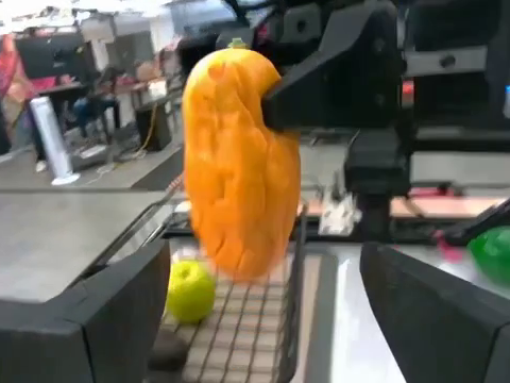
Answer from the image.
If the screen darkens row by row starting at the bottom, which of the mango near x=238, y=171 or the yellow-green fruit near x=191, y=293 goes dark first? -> the yellow-green fruit
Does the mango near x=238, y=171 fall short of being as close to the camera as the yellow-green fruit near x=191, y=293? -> no
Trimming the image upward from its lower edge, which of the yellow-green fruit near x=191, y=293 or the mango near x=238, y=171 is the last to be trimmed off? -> the mango
